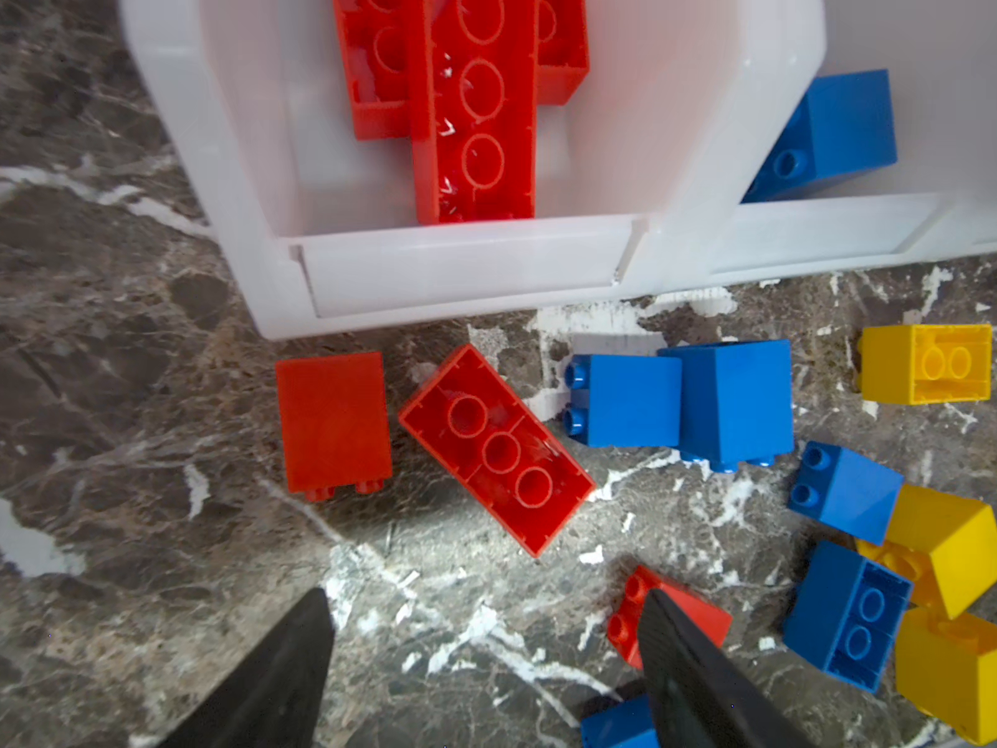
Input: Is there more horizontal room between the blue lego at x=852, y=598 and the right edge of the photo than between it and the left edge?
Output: no
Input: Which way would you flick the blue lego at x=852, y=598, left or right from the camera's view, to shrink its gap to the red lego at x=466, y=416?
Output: left
